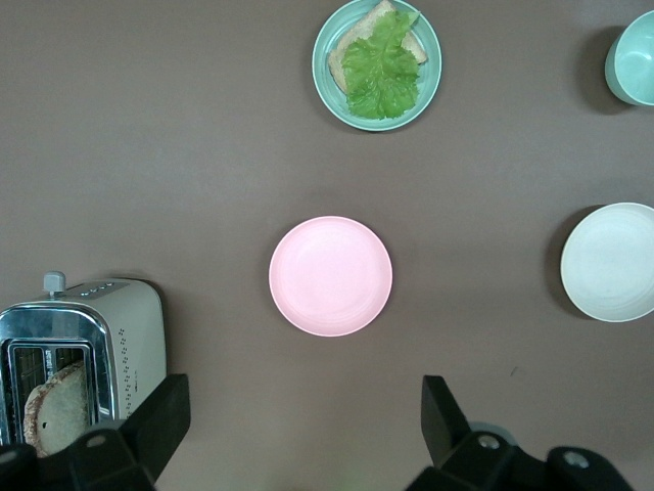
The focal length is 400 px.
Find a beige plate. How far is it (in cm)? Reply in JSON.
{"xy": [612, 262], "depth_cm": 65.4}
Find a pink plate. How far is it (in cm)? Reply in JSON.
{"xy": [329, 275], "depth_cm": 65.9}
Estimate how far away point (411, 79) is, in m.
0.619
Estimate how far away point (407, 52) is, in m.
0.613
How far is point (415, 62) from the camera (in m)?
0.615
